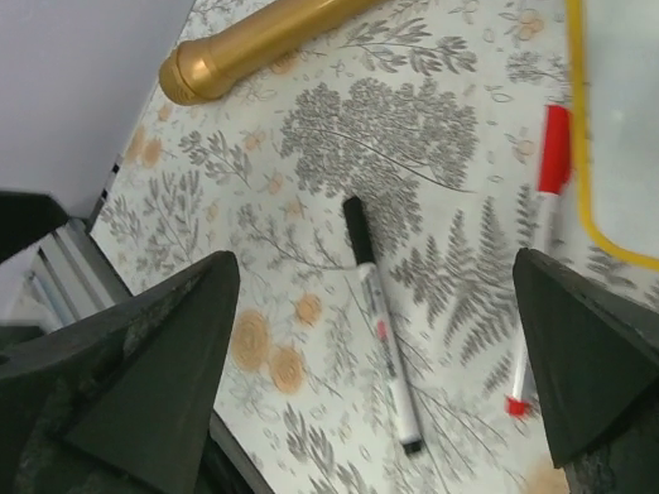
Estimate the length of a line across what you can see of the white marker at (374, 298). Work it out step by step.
Real span ≈ 13.9 cm
Edge pixels: (349, 199), (414, 452)
Span in pixels = √((414 - 349)² + (452 - 199)²) = 261 px
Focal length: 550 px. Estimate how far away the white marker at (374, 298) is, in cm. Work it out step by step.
Depth = focal length · real span / span in pixels = 550 · 13.9 / 261 = 29.3 cm
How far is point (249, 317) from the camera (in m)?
0.362
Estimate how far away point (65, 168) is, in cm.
57.7
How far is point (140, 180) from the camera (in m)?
0.488
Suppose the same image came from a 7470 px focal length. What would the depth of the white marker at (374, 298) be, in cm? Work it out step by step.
Depth = focal length · real span / span in pixels = 7470 · 13.9 / 261 = 397.8 cm
